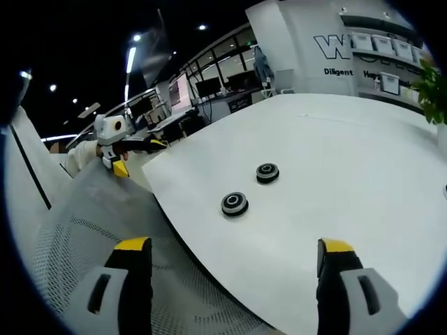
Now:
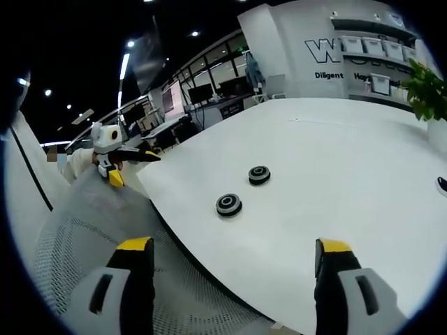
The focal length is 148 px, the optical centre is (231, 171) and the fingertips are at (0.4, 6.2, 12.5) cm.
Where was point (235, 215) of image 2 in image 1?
[241, 215]
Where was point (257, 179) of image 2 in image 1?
[265, 177]
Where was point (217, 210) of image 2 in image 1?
[222, 209]
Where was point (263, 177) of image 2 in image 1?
[272, 176]
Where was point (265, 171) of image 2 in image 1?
[274, 169]
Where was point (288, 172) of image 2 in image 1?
[296, 169]
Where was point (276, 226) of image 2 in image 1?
[284, 229]
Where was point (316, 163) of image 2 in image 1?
[326, 162]
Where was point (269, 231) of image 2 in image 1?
[277, 234]
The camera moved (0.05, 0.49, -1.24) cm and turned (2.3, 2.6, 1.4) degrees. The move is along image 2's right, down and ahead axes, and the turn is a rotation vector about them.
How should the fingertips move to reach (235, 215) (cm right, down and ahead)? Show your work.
Same point in image 1: (241, 215)
Lens distortion: small
Corrected for the turn = (241, 215) rotated by (-2.3, -2.6, -1.4) degrees = (236, 221)
Disparity in y = 221 - 215 = 6 px, too small to triangulate
Depth by eye ~ 23.8 cm
Right of the camera ~ 0.7 cm
Down from the camera ~ 7.3 cm
Offset = (right, down, depth) - fingertips = (0.7, 7.3, 23.8) - (0.4, 6.2, 12.5) = (0.3, 1.1, 11.3) cm
Would the fingertips close on that exact spot? no
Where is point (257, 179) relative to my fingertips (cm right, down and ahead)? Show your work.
Same point in image 1: (265, 177)
Lens distortion: small
Corrected for the turn = (265, 177) rotated by (-2.3, -2.6, -1.4) degrees = (258, 182)
Disparity in y = 182 - 179 = 3 px, too small to triangulate
Depth by eye ~ 27.8 cm
Right of the camera ~ 5.0 cm
Down from the camera ~ 1.4 cm
Offset = (right, down, depth) - fingertips = (5.0, 1.4, 27.8) - (0.4, 6.2, 12.5) = (4.6, -4.8, 15.3) cm
Would the fingertips close on that exact spot? no
